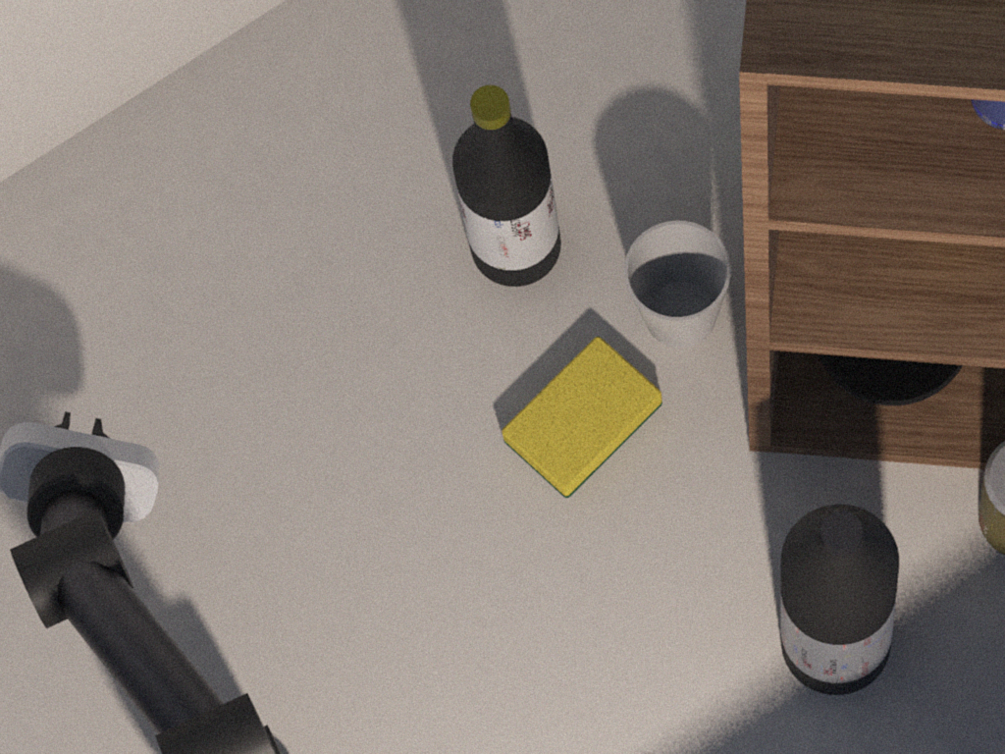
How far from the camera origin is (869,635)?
2896 millimetres

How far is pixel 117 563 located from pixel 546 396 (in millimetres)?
428

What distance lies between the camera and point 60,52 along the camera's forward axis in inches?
122.41

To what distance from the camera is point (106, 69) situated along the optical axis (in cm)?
318.3

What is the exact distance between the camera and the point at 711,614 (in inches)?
121.04

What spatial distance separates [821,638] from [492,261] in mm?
453

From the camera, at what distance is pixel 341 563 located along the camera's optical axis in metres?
3.110

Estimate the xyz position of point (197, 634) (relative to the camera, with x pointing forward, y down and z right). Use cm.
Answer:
(309.8, 20.8, -24.7)

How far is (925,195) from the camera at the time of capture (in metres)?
2.621

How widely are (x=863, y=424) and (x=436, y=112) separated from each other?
0.455m

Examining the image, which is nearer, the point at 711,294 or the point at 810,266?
the point at 810,266

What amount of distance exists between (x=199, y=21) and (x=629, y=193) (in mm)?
389

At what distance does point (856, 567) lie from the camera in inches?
109.96

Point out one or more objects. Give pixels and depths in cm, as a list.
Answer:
- bottle [838, 598]: 281.2 cm

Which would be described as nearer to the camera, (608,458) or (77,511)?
(77,511)

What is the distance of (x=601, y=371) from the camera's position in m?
3.119

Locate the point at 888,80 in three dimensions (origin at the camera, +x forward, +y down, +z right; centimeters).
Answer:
(237.8, -18.4, 24.0)
